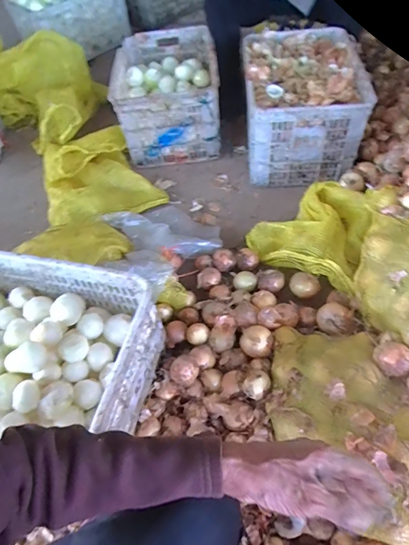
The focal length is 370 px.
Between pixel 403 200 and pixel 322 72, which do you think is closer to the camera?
pixel 403 200

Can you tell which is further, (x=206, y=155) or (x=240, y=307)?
(x=206, y=155)

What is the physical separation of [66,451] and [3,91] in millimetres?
1473

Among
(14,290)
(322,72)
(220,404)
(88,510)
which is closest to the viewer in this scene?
(88,510)

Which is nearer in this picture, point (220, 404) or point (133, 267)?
point (220, 404)

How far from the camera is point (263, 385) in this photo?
789mm

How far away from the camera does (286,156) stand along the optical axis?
1156mm

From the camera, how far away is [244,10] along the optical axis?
1286 millimetres

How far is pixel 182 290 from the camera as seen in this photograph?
3.206ft

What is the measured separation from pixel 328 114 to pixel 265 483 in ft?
3.296

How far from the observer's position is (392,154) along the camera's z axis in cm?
113.9

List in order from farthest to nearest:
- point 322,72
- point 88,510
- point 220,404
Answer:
point 322,72, point 220,404, point 88,510

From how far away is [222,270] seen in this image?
1049 millimetres

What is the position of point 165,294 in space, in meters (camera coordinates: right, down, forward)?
(-0.102, 0.057, 0.968)

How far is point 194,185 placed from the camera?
4.202 ft

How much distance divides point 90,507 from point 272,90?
1087 millimetres

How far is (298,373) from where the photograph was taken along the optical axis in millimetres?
778

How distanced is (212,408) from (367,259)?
485mm

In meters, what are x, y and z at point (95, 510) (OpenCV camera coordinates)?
(-0.095, 0.208, 0.325)

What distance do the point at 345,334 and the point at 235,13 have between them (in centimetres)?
114.5

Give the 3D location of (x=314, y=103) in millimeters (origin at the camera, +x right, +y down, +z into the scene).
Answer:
(308, -474, 1045)

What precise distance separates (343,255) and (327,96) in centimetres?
45.2

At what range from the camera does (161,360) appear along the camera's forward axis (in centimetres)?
90.3
